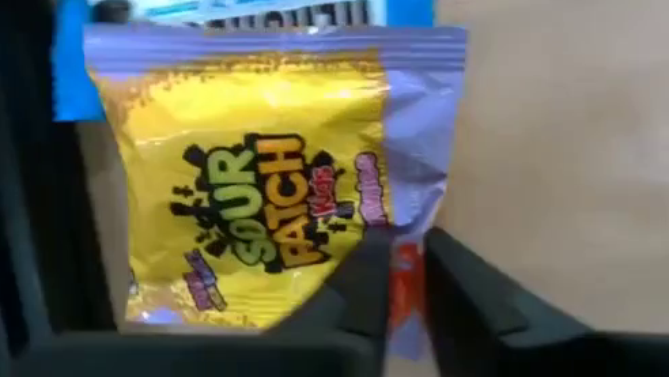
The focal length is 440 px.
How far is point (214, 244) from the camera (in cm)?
9.6
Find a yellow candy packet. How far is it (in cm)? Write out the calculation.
Location: (283, 128)
Endpoints: (126, 175), (443, 179)
Size in pixels = sqrt((443 - 126)^2 + (179 - 175)^2) = 317 px
Real size: about 6.7 cm
Distance from the camera = focal length * real size / size in pixels = 440 * 6.7 / 317 = 9.3 cm
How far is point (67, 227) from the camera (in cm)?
11.1
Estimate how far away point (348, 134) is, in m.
0.089
